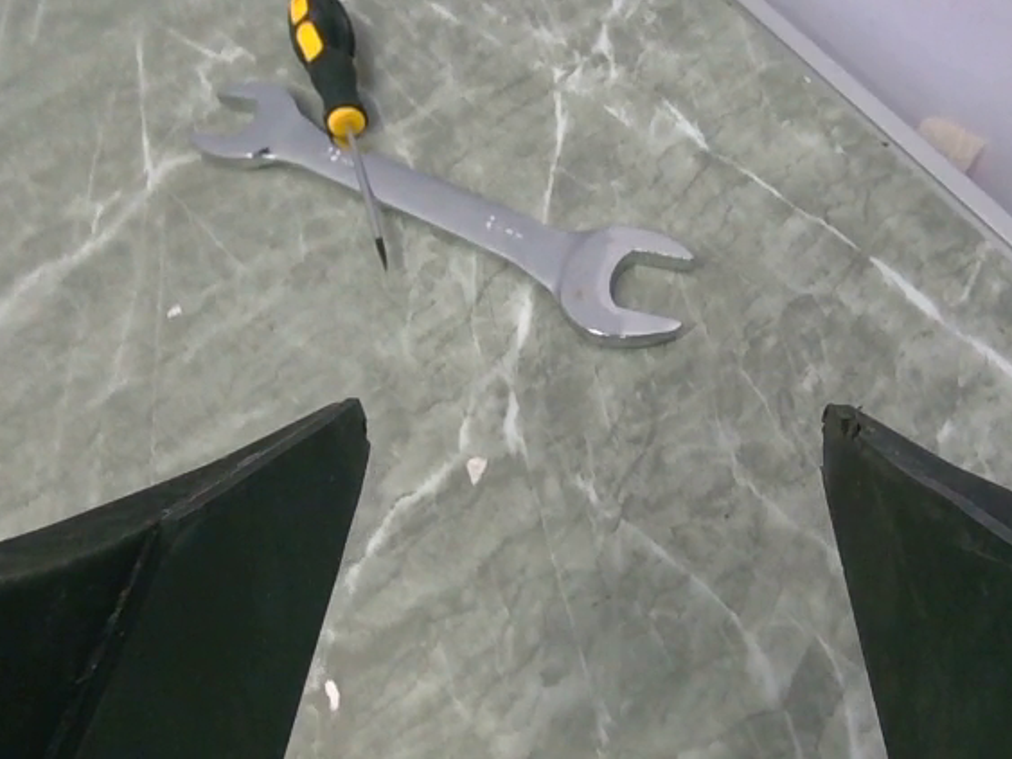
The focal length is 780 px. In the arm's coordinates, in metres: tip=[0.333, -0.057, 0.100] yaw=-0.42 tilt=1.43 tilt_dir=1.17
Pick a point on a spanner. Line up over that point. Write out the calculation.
Spanner: pixel (574, 263)
Spot straight below the gripper: (624, 558)
Gap right in the image ≈ -0.018 m
Gap up in the image ≈ 0.102 m
Image right, in the arm's axes = (cos(yaw), sin(yaw)) = (cos(-0.42), sin(-0.42)) = (0.913, -0.408)
Image up, in the arm's axes = (-sin(yaw), cos(yaw)) = (0.408, 0.913)
Move = gap right × image right + gap up × image up = -0.018 × (0.913, -0.408) + 0.102 × (0.408, 0.913) = (0.025, 0.100) m
New position = tip + move = (0.333, -0.057) + (0.025, 0.100) = (0.358, 0.043) m
Distance to move = √(0.025² + 0.100²) = 0.103 m
Lined up before moving (within 0.02 m)? 0.103 ≥ 0.02, so no
